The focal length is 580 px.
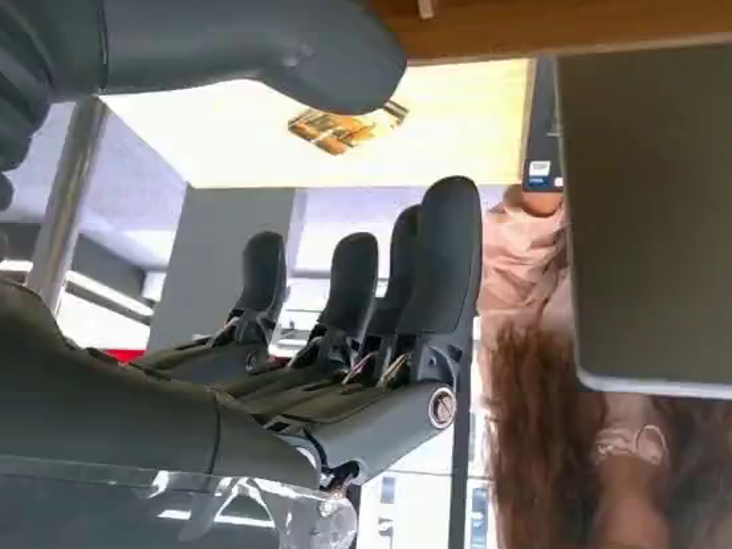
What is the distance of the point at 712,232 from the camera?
162mm

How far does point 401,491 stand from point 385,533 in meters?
0.246

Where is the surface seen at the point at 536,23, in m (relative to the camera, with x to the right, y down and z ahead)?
(0.050, -0.074, 0.164)

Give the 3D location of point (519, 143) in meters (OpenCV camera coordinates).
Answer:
(0.132, -0.112, 0.483)

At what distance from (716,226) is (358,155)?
38.7 centimetres

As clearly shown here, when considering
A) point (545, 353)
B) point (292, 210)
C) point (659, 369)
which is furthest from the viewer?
point (292, 210)

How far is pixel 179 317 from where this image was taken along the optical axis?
0.999m

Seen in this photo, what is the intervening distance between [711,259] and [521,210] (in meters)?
0.547

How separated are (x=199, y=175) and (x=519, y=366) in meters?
0.424

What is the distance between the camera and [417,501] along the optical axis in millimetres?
3318

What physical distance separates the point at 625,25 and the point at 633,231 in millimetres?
59

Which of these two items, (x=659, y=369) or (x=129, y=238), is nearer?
(x=659, y=369)

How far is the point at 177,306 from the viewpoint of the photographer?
1007mm

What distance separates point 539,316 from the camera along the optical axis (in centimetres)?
73.9

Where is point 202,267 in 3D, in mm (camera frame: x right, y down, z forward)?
(-291, -13, 1040)

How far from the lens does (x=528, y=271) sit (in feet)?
2.556

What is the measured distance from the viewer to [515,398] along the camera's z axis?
0.660m

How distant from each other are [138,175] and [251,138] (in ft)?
7.141

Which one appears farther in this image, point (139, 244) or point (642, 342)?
point (139, 244)

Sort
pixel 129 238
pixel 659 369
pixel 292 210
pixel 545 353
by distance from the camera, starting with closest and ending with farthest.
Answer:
pixel 659 369 → pixel 545 353 → pixel 292 210 → pixel 129 238

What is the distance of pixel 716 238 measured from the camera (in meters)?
0.160

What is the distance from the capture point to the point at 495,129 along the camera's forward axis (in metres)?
0.463
